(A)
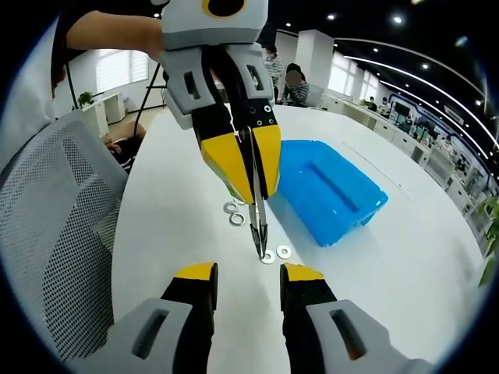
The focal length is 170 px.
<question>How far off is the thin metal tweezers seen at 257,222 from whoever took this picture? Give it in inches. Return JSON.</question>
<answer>{"answer_in": 4.6}</answer>
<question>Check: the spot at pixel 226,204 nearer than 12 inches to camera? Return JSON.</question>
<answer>{"answer": true}</answer>
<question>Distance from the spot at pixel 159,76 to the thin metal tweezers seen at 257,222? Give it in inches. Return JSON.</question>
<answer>{"answer_in": 179.0}</answer>
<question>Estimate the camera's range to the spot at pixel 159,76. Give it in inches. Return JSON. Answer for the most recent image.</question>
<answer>{"answer_in": 113.1}</answer>
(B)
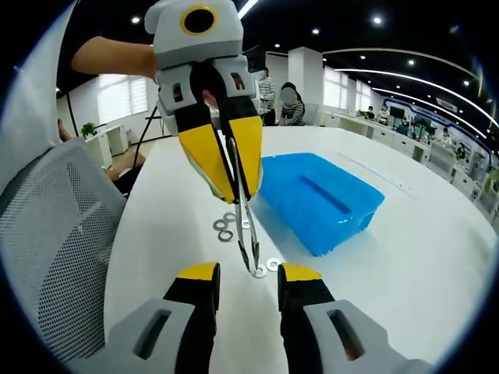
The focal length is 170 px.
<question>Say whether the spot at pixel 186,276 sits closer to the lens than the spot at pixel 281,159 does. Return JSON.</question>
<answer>{"answer": true}</answer>
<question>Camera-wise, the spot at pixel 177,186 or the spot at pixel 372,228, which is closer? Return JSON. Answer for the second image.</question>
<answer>{"answer": "spot at pixel 372,228"}</answer>
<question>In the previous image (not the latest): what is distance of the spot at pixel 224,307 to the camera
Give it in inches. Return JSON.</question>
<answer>{"answer_in": 4.4}</answer>
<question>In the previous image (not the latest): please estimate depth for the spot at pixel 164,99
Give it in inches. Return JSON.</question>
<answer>{"answer_in": 3.4}</answer>
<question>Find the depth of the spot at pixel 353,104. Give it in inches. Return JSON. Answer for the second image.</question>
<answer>{"answer_in": 181.5}</answer>
